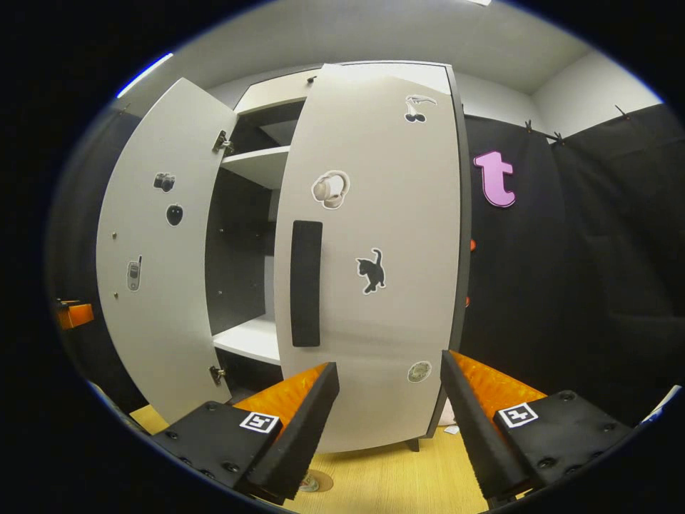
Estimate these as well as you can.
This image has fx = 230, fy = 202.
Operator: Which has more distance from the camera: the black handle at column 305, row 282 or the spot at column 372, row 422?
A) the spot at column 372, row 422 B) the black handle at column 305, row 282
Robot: A) the spot at column 372, row 422
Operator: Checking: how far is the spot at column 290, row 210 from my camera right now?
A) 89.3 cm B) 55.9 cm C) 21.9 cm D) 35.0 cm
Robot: D) 35.0 cm
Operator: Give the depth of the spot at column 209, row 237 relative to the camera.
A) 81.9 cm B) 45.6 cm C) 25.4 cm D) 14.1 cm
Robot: B) 45.6 cm
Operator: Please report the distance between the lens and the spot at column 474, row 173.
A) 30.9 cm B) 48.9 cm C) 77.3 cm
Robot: C) 77.3 cm
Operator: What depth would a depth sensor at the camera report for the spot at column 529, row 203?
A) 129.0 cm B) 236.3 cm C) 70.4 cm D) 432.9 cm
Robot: C) 70.4 cm
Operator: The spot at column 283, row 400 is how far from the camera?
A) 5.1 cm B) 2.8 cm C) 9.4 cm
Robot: C) 9.4 cm
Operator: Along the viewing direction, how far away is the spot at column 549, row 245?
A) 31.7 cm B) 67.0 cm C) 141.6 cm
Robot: B) 67.0 cm
